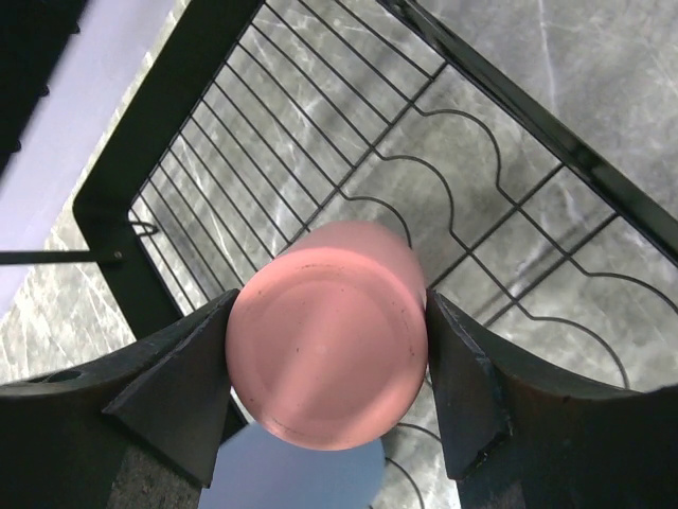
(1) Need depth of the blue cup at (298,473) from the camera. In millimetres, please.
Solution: The camera is 200 millimetres from the blue cup at (298,473).
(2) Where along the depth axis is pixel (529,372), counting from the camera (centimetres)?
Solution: Depth: 8 centimetres.
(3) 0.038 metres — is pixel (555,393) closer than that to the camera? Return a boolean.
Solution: false
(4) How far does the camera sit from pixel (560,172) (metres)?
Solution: About 0.24 metres.
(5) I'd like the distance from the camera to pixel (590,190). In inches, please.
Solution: It's roughly 9 inches from the lens.
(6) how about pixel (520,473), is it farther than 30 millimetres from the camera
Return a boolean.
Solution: true
